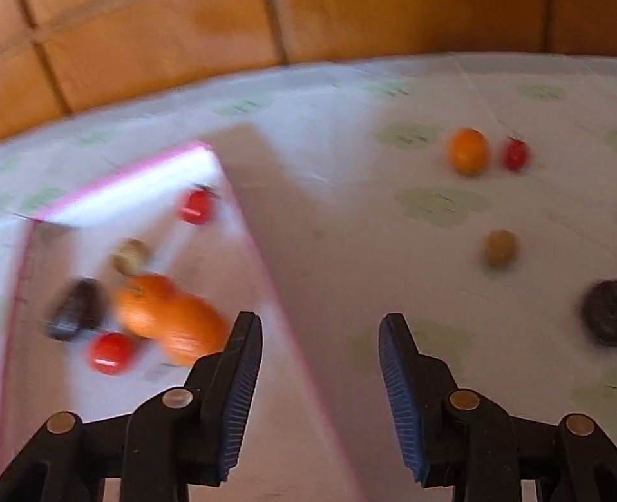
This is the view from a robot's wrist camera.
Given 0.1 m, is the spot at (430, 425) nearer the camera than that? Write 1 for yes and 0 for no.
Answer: 1
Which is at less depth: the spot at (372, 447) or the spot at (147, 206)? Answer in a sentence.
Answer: Comparing the spot at (372, 447) and the spot at (147, 206), the smaller distance from the camera belongs to the spot at (372, 447).
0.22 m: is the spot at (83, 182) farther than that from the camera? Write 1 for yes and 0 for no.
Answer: 1
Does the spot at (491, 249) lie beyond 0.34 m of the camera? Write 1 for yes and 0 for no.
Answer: 0
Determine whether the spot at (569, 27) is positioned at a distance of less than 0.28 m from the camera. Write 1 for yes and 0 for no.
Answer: 0
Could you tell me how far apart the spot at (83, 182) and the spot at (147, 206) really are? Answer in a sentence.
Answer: distance from the spot at (83, 182) to the spot at (147, 206) is roughly 0.124 m
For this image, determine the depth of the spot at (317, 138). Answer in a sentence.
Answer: The estimated depth of the spot at (317, 138) from the camera is 0.362 m.
